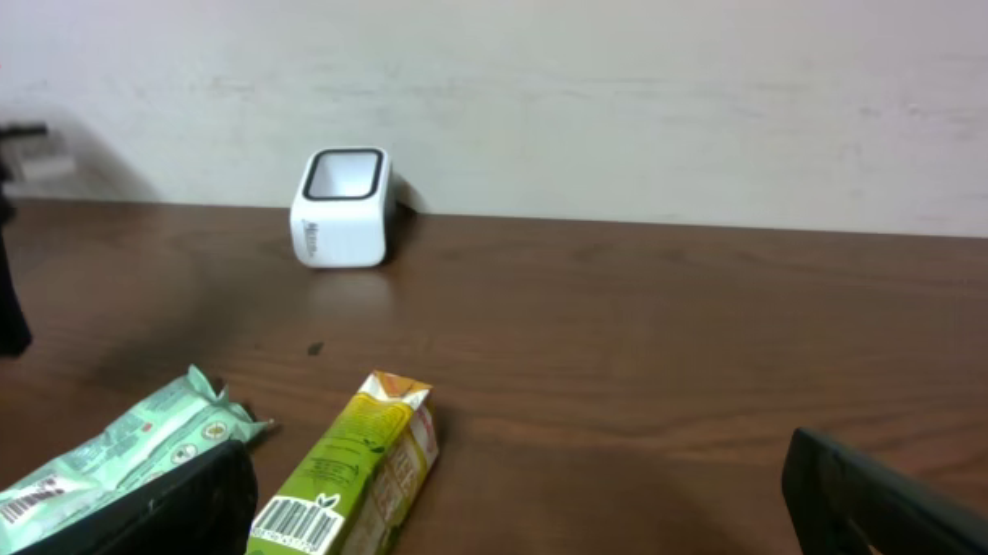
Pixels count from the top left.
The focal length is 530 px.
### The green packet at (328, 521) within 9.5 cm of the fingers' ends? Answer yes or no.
No.

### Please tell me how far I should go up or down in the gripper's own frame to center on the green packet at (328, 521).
Down by 10.0 cm.

